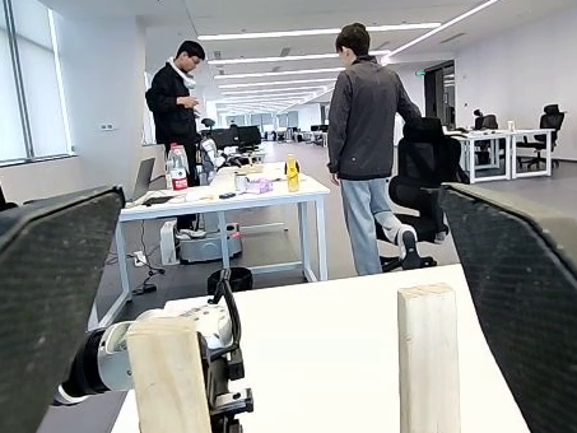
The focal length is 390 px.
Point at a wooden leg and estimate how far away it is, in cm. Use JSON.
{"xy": [428, 322], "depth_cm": 25.8}
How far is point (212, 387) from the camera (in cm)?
30.8
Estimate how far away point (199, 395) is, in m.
0.250
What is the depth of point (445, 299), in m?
0.262
